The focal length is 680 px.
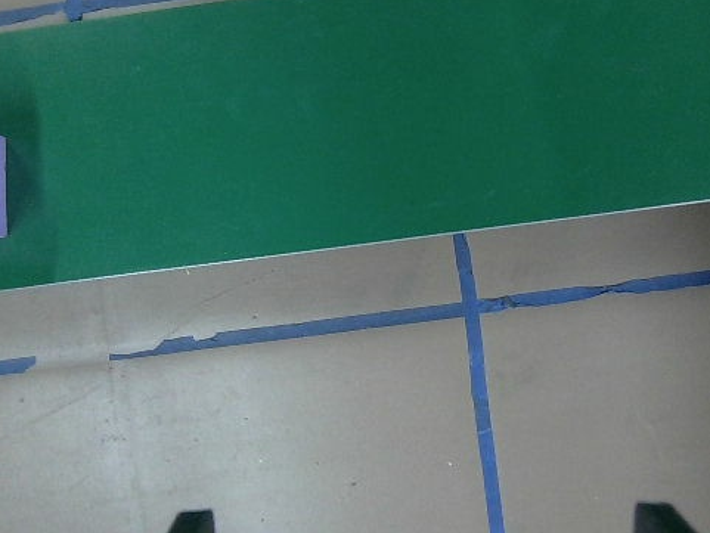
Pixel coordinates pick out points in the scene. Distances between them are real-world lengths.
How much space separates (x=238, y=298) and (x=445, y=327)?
0.472 ft

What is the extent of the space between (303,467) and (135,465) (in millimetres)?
118

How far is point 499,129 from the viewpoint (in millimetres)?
392

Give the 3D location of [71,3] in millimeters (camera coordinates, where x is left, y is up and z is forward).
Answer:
(196, 181, 477)

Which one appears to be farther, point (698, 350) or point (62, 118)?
point (698, 350)

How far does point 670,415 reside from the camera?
1.514 ft

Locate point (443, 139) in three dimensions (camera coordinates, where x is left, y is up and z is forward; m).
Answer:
(-0.051, 0.073, 0.394)

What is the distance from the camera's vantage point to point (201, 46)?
40.2cm

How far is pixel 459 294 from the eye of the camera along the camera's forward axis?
0.467 meters

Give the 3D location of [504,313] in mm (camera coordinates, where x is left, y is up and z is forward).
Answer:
(-102, -32, 466)

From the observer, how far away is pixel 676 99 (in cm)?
38.8

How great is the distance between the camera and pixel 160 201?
0.403 metres

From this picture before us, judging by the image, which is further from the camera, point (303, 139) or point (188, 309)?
point (188, 309)

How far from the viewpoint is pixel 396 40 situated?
0.396 metres

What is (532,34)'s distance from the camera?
1.287 ft

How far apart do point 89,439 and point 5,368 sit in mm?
77

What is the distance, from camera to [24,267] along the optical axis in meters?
0.406

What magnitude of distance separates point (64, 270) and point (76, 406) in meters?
0.125

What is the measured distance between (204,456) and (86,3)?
1.064 feet

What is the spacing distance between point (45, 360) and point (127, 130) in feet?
0.606

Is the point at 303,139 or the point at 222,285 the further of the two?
the point at 222,285
